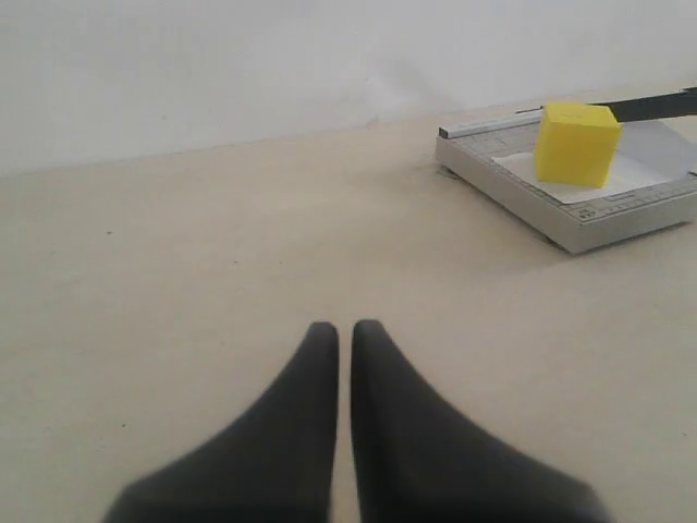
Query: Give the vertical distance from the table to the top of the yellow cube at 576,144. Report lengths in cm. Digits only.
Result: 9.7
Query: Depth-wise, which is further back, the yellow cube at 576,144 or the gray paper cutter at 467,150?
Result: gray paper cutter
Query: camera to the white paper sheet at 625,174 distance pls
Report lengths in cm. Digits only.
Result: 52.9
